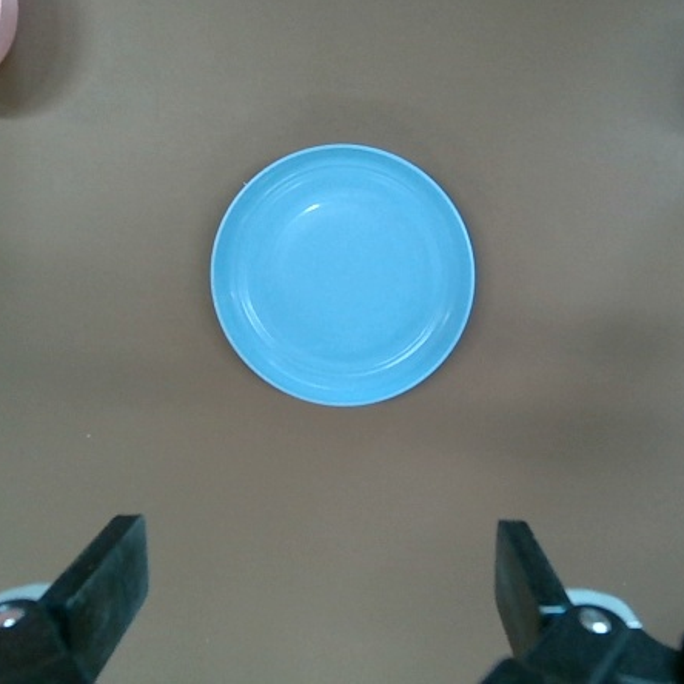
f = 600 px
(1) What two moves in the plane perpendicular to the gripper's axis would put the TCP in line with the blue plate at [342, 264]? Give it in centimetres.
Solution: Move 0.4 cm to the left and 6.5 cm up.
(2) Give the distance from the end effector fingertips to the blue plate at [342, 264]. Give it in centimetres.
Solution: Around 32.2 cm to the blue plate at [342, 264].
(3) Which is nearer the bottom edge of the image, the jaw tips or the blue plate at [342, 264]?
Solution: The jaw tips are nearer the bottom of the image than the blue plate at [342, 264].
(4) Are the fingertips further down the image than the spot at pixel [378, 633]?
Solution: No.
